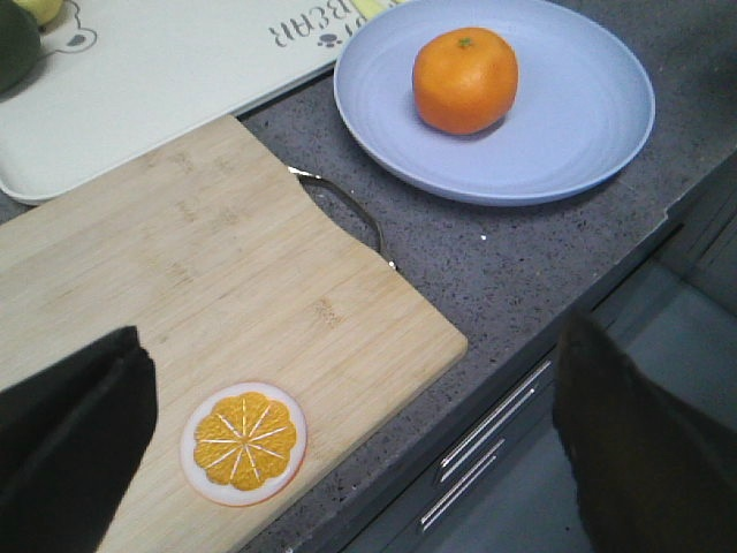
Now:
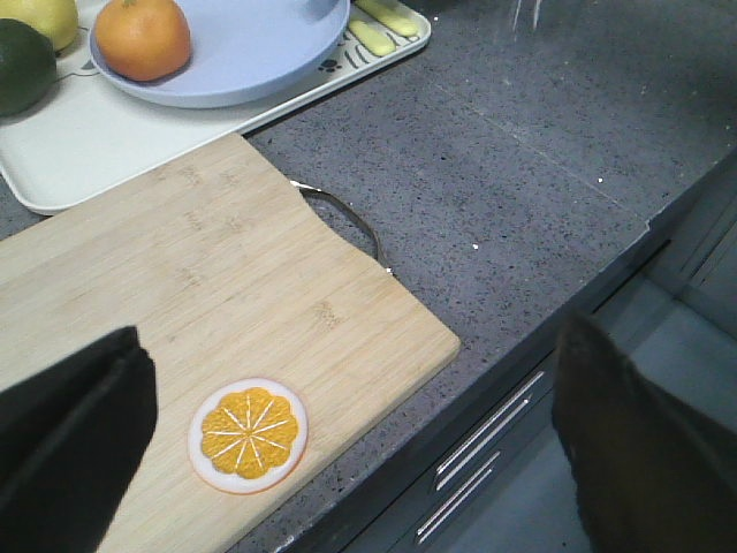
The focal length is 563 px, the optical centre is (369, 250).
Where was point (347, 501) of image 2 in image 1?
[348, 510]
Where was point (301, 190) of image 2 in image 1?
[299, 177]
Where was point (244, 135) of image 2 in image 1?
[239, 117]
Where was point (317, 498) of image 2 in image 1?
[317, 508]
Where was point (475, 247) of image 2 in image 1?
[483, 238]
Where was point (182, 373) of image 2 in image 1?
[174, 376]
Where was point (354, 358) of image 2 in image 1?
[355, 360]
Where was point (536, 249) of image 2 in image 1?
[547, 240]
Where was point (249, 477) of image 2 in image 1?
[245, 488]
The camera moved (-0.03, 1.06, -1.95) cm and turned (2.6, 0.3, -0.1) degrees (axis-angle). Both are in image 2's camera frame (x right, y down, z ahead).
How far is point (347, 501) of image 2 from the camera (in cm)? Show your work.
In image 1: (348, 510)
Lens distortion: small
With the camera's turn undone = (348, 510) rotated by (-2.6, -0.3, 0.1) degrees = (344, 542)
Shift in y = 542 - 501 = 41 px
Pixels from centre = 542 - 250 = 292 px
Depth = (focal length × move down - pixels from centre × move ahead) / shift = (563 × 1.06 - 292 × (-1.95)) / 41 = (596.78 - (-569.4)) / 41 = 1166.18 / 41 = 28.4 cm
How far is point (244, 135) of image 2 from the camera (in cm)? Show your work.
In image 1: (239, 117)
Lens distortion: small
With the camera's turn undone = (239, 117) rotated by (-2.6, -0.3, 0.1) degrees = (237, 143)
Shift in y = 143 - 135 = 8 px, too small to triangulate
Depth ≈ 45.3 cm
